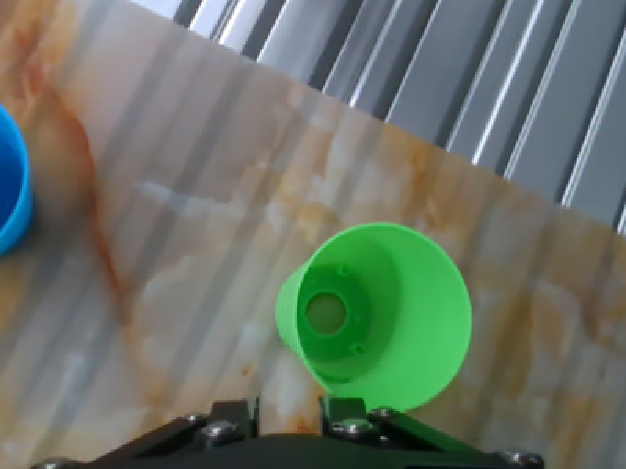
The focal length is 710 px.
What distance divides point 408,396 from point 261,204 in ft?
0.430

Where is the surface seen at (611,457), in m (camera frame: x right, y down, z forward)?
(0.167, 0.125, 0.406)

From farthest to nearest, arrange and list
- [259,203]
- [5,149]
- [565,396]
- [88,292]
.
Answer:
[565,396], [259,203], [88,292], [5,149]

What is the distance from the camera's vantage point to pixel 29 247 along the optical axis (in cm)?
34.4

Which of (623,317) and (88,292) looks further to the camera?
(623,317)

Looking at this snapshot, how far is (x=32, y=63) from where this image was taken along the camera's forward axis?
1.161 ft

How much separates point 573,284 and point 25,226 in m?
0.298

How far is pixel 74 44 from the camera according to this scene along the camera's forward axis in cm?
36.0

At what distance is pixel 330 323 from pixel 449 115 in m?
0.139

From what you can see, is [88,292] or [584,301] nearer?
[88,292]

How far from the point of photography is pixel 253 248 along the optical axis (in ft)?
1.215

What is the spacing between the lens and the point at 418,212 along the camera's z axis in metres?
0.395

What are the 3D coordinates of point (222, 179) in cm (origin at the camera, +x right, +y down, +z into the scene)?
(-4.8, -2.9, 37.1)

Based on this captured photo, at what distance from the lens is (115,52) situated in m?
0.365

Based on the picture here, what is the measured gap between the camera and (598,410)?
408mm

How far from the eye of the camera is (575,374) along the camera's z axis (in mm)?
407

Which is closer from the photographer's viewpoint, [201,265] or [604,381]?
[201,265]

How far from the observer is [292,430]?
1.196 feet

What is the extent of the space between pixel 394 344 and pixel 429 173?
10.4 centimetres

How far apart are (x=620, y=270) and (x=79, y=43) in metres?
0.329

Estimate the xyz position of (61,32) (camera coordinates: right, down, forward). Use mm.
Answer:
(-128, -104, 359)

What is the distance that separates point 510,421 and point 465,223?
11.1 cm

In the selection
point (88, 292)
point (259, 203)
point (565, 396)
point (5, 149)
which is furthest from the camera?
point (565, 396)
